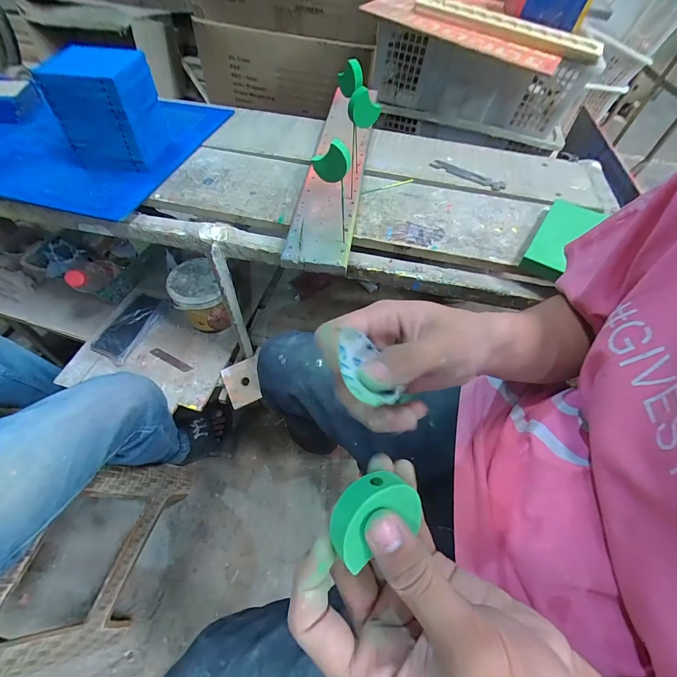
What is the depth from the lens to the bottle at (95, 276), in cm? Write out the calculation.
Edge pixels: (63, 274), (118, 274)
Physical size across the view ≈ 11.6 cm
Size in the image = 118 − 63 = 55 px
Focal length ≈ 340 px
Depth = focal length × physical size ÷ size in the image = 340 × 11.6 ÷ 55 = 71.7 cm
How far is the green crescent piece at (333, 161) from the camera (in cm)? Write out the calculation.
Edge pixels: (318, 176), (349, 149)
Physical size across the view ≈ 4.4 cm
Size in the image = √((349 − 318)² + (176 − 149)²) = 41 px
Depth = focal length × physical size ÷ size in the image = 340 × 4.4 ÷ 41 = 36.5 cm
